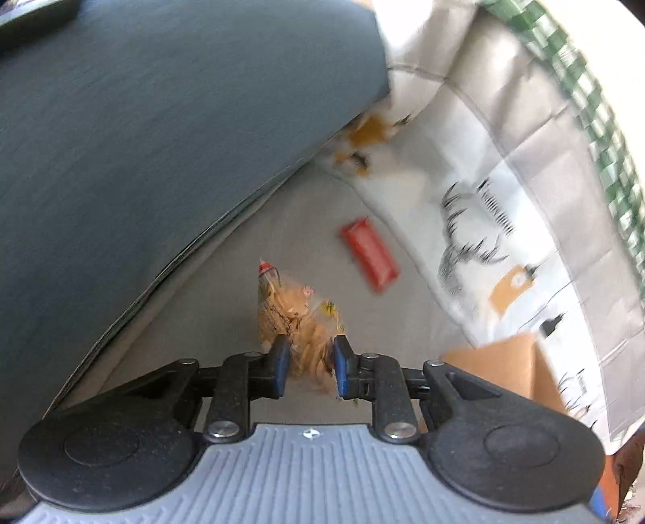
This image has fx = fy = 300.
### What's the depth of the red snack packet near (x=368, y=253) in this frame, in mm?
It's 323 mm away.

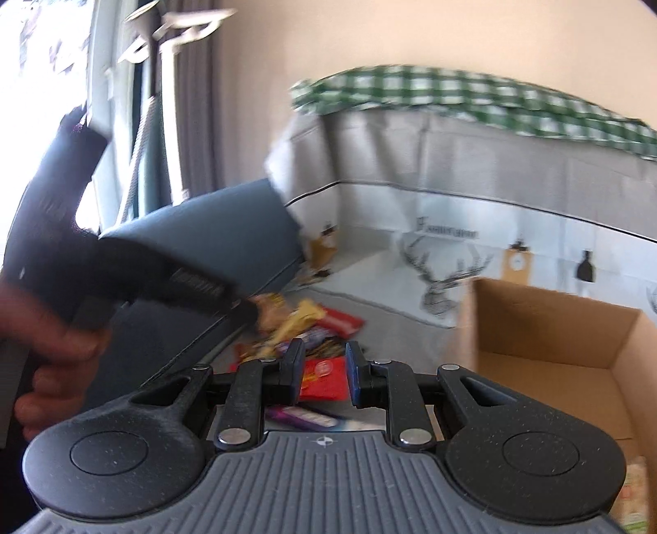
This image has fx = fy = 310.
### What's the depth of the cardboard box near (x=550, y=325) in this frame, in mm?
It's 308 mm away.

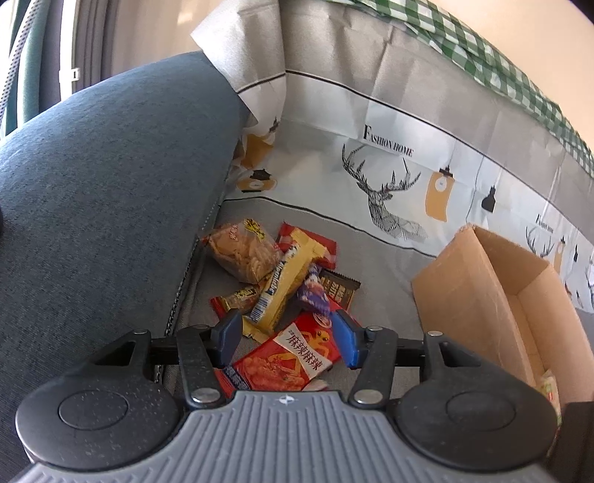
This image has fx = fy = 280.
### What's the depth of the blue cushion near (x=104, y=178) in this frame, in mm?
It's 125 mm away.

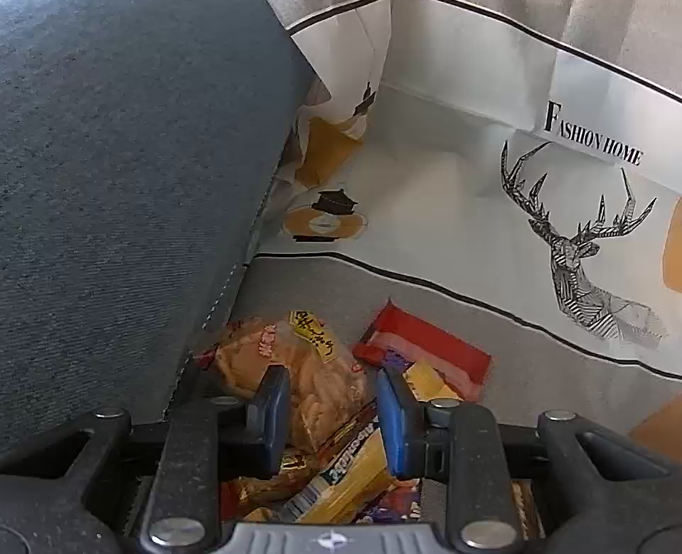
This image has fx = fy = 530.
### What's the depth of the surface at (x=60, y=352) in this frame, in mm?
It's 121 mm away.

